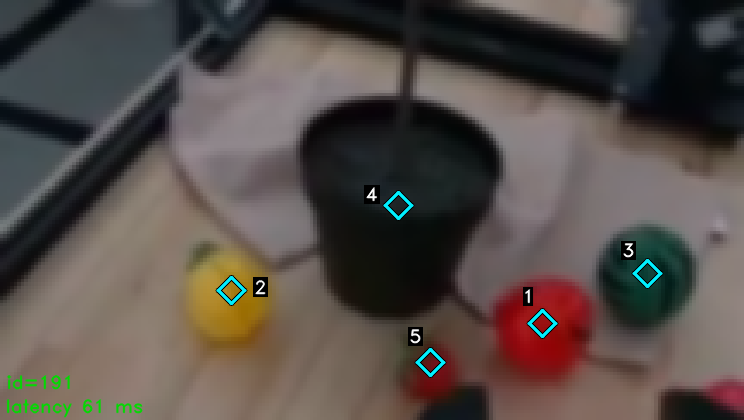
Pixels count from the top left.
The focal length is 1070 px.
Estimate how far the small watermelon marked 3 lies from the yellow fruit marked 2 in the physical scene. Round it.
25 cm
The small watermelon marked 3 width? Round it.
6 cm
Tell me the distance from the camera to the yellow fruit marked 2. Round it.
61 cm
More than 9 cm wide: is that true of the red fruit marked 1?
no
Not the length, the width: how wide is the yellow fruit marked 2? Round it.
5 cm
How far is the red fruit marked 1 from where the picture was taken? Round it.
62 cm
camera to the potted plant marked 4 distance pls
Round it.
61 cm
